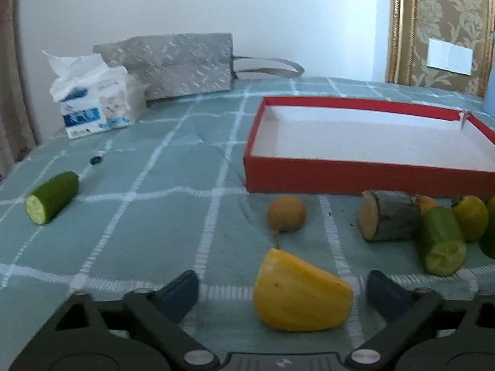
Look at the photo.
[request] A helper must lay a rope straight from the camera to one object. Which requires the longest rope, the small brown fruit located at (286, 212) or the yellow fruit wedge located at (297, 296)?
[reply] The small brown fruit
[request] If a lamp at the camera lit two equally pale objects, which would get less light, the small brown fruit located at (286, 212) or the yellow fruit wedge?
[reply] The small brown fruit
